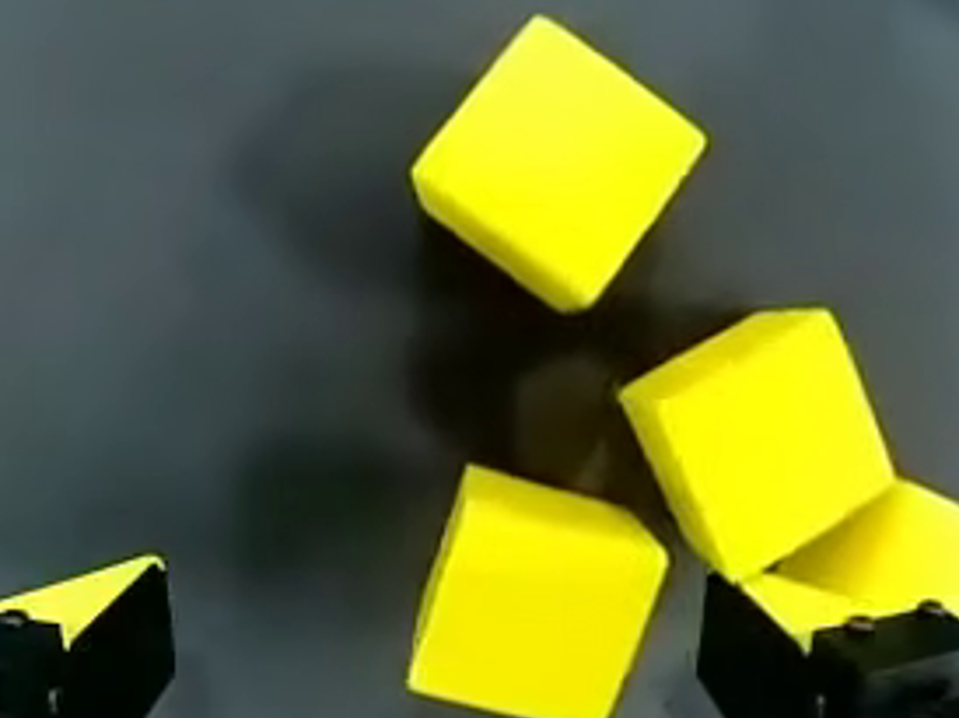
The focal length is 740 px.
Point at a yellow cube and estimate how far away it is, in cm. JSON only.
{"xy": [558, 162], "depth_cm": 9.8}
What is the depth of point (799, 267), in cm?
12.4
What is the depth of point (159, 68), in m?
0.130
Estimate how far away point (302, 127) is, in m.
0.129
